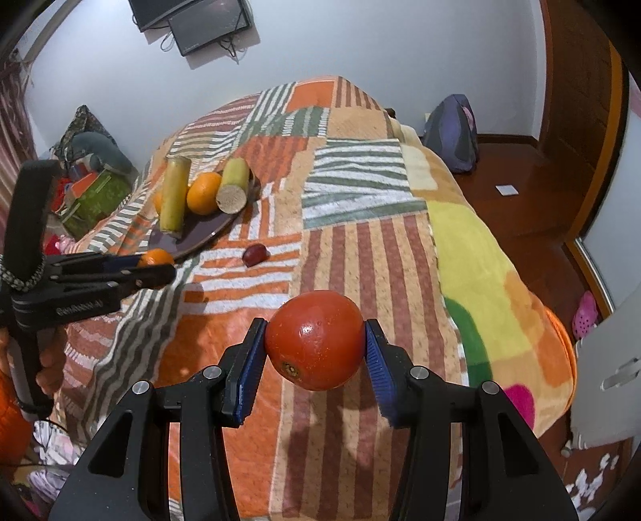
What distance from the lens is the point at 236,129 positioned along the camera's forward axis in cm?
52.3

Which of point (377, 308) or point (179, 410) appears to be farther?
point (377, 308)

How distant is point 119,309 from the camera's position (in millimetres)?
120

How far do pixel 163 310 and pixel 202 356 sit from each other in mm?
87

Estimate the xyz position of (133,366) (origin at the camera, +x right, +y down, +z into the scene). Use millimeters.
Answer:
(-175, 98, 179)

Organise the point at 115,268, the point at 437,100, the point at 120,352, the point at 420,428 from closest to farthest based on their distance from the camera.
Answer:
1. the point at 420,428
2. the point at 115,268
3. the point at 120,352
4. the point at 437,100

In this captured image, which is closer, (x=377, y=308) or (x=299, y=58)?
(x=377, y=308)

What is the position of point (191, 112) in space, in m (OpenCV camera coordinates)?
(-0.724, -0.911, 1.140)

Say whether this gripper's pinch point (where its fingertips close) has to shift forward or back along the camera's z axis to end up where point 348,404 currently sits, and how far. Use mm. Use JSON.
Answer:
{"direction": "forward", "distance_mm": 22}

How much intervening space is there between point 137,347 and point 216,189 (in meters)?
0.218

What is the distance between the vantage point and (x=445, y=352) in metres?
0.149

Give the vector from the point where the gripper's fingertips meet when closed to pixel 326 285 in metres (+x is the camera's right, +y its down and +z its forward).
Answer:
(0.009, -0.021, 0.067)

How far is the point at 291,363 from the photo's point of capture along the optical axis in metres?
0.094

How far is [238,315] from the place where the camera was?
0.655 ft

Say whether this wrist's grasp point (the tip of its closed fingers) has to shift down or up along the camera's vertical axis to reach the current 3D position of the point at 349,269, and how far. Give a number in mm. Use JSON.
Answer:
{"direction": "up", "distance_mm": 33}

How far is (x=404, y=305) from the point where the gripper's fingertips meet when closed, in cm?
8.1

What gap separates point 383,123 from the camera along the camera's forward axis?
0.432 m

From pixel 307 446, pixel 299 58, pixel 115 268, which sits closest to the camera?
pixel 307 446

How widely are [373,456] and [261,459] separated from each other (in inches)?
3.02

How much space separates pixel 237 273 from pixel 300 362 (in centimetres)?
16.4

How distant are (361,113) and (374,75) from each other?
0.961 metres

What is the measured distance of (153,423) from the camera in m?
0.051

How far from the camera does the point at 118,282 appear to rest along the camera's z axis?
133mm

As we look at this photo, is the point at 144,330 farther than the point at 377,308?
Yes

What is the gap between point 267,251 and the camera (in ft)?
0.848

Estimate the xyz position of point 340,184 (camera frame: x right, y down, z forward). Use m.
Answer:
(0.033, -0.098, 0.286)

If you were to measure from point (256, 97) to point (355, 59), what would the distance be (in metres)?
0.813
